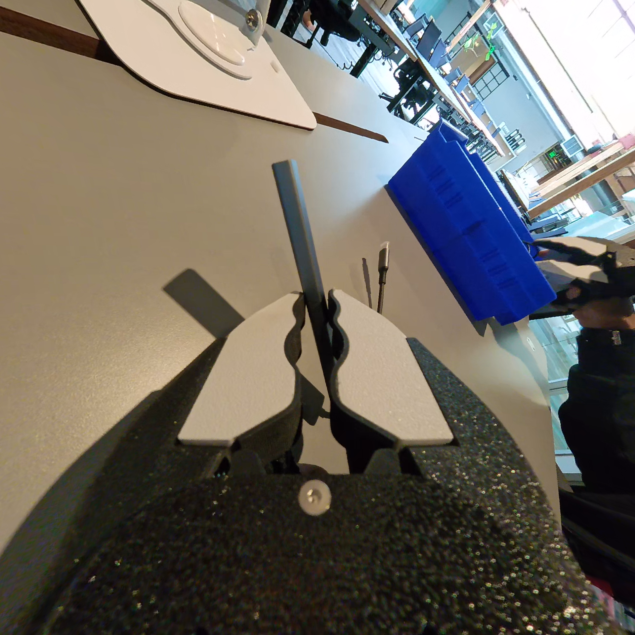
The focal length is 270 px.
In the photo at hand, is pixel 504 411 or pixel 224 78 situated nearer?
pixel 224 78

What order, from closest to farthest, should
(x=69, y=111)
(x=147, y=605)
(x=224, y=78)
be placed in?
1. (x=147, y=605)
2. (x=69, y=111)
3. (x=224, y=78)

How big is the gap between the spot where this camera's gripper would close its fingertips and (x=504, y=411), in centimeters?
34.9

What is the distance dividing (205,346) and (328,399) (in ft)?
0.28

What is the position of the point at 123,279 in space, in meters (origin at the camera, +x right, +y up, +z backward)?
(-0.093, 0.018, -0.128)

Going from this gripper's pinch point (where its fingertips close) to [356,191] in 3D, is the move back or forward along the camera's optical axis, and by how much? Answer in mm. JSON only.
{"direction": "forward", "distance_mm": 192}

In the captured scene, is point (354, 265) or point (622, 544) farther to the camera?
point (622, 544)

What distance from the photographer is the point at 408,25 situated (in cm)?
406.3

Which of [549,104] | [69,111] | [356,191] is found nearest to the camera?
[69,111]

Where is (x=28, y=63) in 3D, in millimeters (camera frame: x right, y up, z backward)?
(-154, 135, -142)

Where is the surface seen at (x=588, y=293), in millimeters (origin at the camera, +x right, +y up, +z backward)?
(407, 36, -400)

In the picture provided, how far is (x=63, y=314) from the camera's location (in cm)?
10.9

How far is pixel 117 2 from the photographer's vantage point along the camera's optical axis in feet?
0.65

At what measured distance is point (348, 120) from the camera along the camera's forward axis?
0.43m

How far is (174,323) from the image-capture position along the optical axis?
13.5 cm

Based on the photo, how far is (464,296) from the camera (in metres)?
0.42

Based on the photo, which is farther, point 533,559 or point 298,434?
point 298,434

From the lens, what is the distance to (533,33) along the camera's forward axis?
459.0cm

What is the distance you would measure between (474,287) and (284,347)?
1.327 feet

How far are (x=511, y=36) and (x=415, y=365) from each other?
7.66 metres

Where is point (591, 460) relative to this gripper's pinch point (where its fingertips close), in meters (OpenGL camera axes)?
(0.455, -0.248, -0.299)

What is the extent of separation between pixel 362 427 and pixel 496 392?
1.243 feet

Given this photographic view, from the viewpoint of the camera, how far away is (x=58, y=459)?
3.63 inches

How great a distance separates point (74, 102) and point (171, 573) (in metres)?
0.22

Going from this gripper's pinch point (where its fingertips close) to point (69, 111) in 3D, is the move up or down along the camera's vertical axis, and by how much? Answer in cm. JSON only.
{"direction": "up", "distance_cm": 10.3}

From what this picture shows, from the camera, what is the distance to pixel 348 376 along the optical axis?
0.08 metres

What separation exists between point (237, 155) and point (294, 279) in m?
0.12
